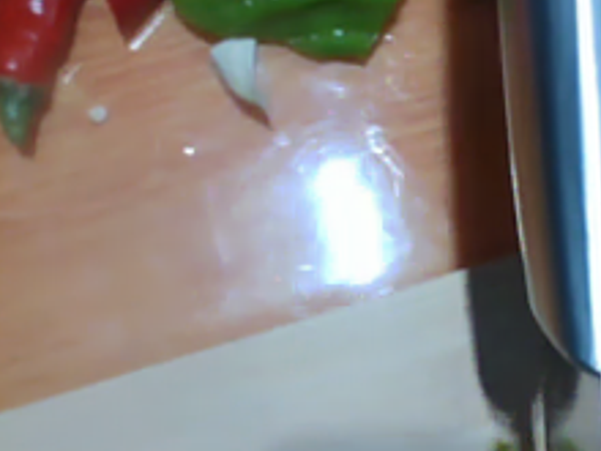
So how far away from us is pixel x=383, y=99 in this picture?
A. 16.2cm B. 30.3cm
B.
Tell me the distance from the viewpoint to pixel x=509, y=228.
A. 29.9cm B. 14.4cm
A.
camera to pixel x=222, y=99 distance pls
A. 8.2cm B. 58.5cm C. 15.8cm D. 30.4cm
D.
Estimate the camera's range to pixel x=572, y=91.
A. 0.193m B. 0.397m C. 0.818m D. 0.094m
A.
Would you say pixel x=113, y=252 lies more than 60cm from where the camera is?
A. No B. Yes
A.
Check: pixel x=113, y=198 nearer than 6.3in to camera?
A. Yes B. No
B.
